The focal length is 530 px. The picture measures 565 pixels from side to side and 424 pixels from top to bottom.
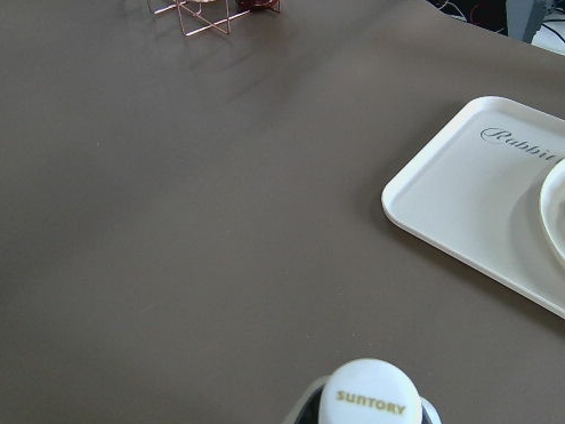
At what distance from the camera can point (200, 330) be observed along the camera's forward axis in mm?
413

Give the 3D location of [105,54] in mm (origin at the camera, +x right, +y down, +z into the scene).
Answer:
(-233, -207, 690)

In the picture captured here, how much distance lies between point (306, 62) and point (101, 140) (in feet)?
0.868

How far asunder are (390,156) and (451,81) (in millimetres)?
152

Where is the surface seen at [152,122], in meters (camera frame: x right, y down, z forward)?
(-0.145, -0.100, 0.589)

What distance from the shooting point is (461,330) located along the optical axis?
0.401 meters

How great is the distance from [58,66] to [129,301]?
38.8 centimetres

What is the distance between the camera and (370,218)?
47.9cm

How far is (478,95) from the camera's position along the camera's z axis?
591 mm

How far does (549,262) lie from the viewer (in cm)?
43.5

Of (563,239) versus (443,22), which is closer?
(563,239)

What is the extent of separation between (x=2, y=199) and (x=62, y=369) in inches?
8.24

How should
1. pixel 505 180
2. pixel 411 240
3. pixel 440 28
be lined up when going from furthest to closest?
pixel 440 28 > pixel 505 180 > pixel 411 240

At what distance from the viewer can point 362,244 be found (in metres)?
0.461

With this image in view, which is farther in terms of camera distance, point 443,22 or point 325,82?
point 443,22

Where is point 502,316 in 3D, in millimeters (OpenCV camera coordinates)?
(170, 80, 407)

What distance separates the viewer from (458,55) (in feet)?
2.122

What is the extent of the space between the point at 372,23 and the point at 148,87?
0.311 m

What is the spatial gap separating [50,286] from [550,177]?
1.453 ft

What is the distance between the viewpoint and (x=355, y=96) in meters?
0.603

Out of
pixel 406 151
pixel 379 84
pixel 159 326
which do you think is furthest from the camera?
pixel 379 84

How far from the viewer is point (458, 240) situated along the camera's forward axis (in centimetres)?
45.6

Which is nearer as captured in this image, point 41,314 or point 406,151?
point 41,314
